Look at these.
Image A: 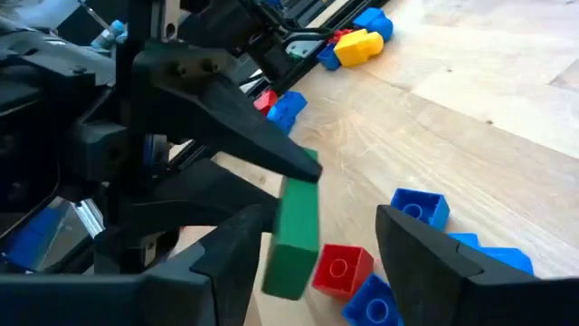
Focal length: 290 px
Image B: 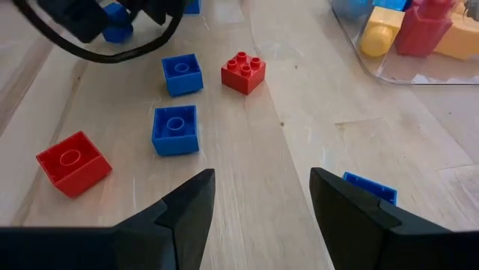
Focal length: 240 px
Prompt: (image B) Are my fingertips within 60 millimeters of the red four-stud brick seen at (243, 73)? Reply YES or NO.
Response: NO

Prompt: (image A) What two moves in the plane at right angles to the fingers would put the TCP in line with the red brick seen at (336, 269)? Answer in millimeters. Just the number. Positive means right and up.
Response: (+21, -83)

